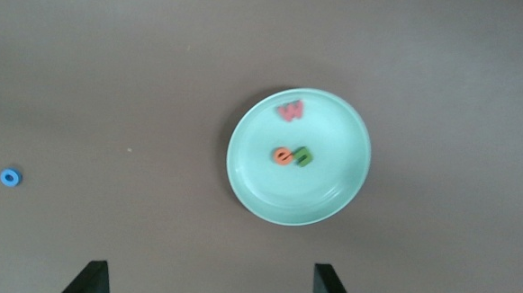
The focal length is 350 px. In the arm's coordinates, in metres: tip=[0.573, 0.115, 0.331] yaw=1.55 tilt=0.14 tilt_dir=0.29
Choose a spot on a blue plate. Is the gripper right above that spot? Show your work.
Blue plate: at (303, 191)
Spot straight below the gripper: (216, 127)
Gap right in the picture ≈ 0.126 m
Gap up in the picture ≈ -0.099 m
Picture right, in the arm's axes = (cos(yaw), sin(yaw)) = (cos(1.55), sin(1.55)) = (0.021, 1.000)
Picture up, in the arm's axes = (-sin(yaw), cos(yaw)) = (-1.000, 0.021)
Move = gap right × picture right + gap up × picture up = 0.126 × (0.021, 1.000) + (-0.099) × (-1.000, 0.021) = (0.102, 0.124) m
Goal = tip + move = (0.573, 0.115) + (0.102, 0.124) = (0.675, 0.239) m
Distance to move = √(0.102² + 0.124²) = 0.161 m
Lined up (within 0.02 m)? 0.161 ≥ 0.02, so no
